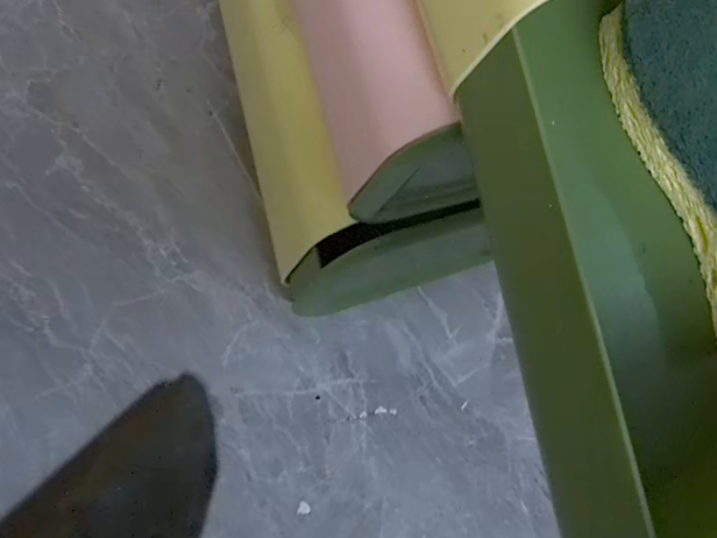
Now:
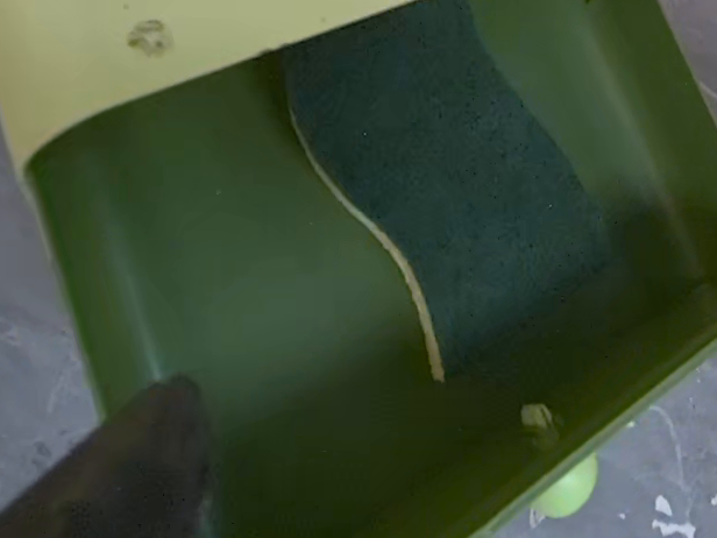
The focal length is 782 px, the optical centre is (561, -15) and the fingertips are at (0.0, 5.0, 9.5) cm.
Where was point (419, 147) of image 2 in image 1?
out of view
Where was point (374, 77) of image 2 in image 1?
[696, 47]
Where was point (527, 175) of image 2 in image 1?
out of view
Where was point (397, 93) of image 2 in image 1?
[713, 67]
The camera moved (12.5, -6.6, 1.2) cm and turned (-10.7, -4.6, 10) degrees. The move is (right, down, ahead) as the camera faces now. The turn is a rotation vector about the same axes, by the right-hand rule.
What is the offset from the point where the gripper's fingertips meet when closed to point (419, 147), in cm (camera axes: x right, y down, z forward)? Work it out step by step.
Match in image 1: out of view, so can't triangulate
Depth ≈ 24.7 cm
Right of the camera ≈ -4.5 cm
Down from the camera ≈ 4.8 cm
Offset = (right, down, depth) - fingertips = (-4.5, 4.8, 24.7) - (0.0, 5.0, 9.5) = (-4.5, -0.2, 15.2) cm
Between the fingers? no
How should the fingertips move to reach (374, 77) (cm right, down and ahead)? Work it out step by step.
Match in image 1: (696, 47)
Lens distortion: small
Corrected for the turn = (696, 47) rotated by (10.7, 4.6, -10) degrees = (759, -130)
Disparity in x = 759 - 374 = 385 px
Pixels from centre = 759 - 561 = 198 px
Depth = (focal length × move right - pixels from centre × move ahead) / disparity = (782 × 12.5 - 198 × 1.2) / 385 = (9775 - 237.6) / 385 = 9537.4 / 385 = 24.8 cm
Right of the camera ≈ -6.0 cm
Down from the camera ≈ 2.7 cm
Offset = (right, down, depth) - fingertips = (-6.0, 2.7, 24.8) - (0.0, 5.0, 9.5) = (-6.0, -2.3, 15.3) cm
Between the fingers? no
